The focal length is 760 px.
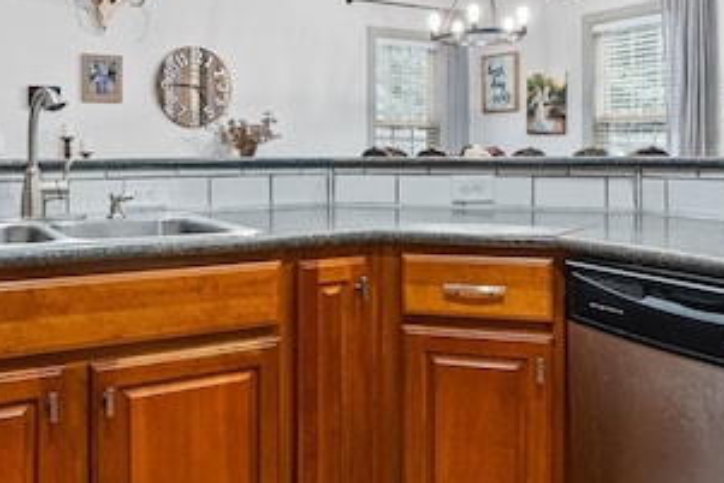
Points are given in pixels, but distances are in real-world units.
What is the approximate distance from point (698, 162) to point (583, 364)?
0.81m

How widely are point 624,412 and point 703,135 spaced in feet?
10.9

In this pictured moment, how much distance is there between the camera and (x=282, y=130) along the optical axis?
5.31 meters

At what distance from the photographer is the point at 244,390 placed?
5.95 ft

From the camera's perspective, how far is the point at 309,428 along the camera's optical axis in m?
1.92

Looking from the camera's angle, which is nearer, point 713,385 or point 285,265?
point 713,385

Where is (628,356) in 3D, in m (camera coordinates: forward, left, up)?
(1.71, -0.56, -0.23)

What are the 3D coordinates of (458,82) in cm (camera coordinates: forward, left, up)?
(614, -76, 129)

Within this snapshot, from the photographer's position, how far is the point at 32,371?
5.03 feet

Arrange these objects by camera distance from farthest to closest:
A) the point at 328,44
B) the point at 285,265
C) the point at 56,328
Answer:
the point at 328,44, the point at 285,265, the point at 56,328

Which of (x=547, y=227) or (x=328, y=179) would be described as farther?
(x=328, y=179)

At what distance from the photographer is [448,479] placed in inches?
78.2

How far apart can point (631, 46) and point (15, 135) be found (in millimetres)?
3929

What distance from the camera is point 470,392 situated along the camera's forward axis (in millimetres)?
1947

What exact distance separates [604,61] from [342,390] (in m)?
4.03

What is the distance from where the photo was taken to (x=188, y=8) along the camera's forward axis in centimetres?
482

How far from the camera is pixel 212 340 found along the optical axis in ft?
5.76

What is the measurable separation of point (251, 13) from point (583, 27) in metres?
2.30

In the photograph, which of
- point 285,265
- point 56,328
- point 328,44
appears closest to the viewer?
point 56,328

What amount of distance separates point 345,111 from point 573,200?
3.30m

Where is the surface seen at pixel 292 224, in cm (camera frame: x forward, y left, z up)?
(207, 19, 5)

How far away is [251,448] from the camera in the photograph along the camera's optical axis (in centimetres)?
184

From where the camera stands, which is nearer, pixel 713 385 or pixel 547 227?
pixel 713 385
